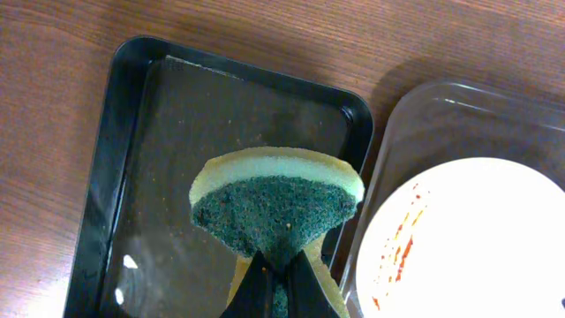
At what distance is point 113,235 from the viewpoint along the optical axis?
0.25 m

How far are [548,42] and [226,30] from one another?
0.869 ft

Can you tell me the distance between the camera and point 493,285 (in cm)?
25.5

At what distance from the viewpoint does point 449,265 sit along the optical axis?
25.3cm

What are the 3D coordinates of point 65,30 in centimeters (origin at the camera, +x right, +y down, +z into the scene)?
(-18.0, -10.7, 23.4)

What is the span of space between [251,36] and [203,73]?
0.05m

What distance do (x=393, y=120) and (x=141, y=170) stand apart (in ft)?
0.70

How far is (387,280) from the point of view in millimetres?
255

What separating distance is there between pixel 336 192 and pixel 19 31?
29.8cm

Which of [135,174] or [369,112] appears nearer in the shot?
[369,112]

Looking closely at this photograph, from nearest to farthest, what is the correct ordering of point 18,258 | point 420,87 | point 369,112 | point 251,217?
point 251,217 < point 369,112 < point 420,87 < point 18,258

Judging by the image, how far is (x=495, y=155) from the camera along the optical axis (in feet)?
0.79

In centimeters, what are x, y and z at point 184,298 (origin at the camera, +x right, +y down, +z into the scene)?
(-9.0, 12.5, 25.7)

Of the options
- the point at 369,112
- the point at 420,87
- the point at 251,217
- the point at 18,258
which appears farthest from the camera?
the point at 18,258

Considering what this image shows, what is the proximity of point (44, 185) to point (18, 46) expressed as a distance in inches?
4.65

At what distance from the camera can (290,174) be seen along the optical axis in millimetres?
85

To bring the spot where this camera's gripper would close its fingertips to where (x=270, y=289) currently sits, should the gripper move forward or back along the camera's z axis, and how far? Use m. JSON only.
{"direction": "back", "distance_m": 0.024}

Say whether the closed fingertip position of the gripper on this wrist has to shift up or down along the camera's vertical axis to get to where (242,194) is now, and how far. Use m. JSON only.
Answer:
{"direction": "up", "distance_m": 0.023}

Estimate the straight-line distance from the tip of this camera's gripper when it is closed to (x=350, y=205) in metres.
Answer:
0.03

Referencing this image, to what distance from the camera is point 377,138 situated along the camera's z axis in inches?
9.45

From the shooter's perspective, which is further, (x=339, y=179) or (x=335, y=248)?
(x=335, y=248)

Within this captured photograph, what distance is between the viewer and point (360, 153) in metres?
0.22

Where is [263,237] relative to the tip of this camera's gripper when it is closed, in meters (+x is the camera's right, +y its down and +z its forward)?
(-0.005, -0.011, -0.011)

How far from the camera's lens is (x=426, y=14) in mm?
231

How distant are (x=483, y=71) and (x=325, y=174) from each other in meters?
0.23

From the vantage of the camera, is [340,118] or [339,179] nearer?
[339,179]

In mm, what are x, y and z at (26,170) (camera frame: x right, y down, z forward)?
(-224, 10, 247)
